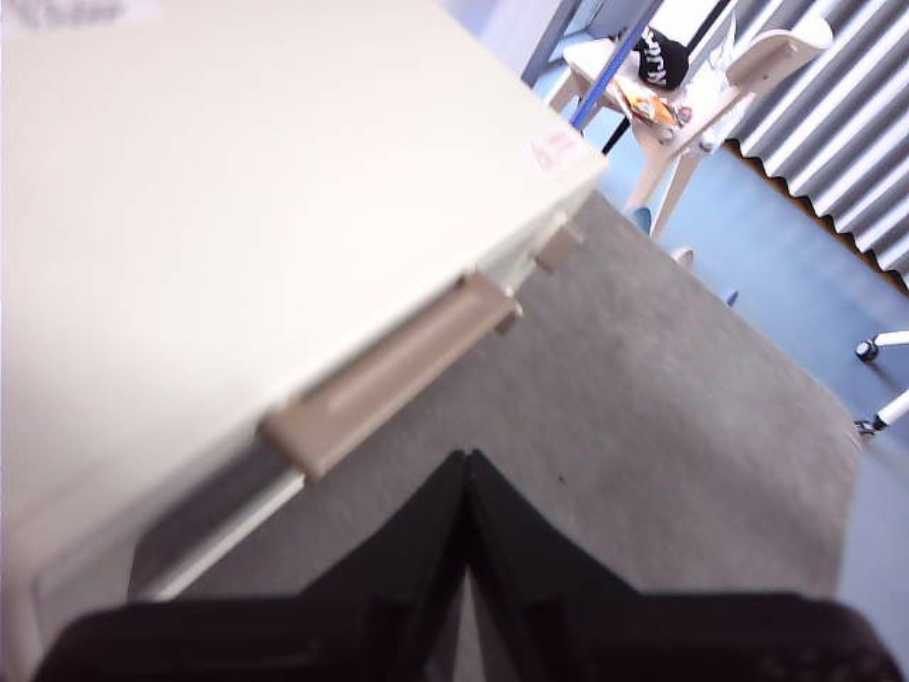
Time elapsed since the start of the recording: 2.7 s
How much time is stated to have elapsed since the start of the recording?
2.7 s
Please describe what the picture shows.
The picture shows a large off-white, box-like object with a brown handle-like part in front of a gripper, above a grey surface, with a plastic chair holding various items and a corrugated wall in the background.
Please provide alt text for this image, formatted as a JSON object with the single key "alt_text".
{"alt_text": "Tilted view from a gripper camera of an off-white, box-like object with a brown handle-like part, with a cluttered plastic chair on a blue floor behind it."}
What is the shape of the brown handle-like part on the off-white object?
Elongated and roughly rectangular
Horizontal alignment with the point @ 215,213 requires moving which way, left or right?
Left.
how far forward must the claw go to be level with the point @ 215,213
~5.4 in.
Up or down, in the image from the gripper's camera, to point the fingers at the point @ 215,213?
Up.
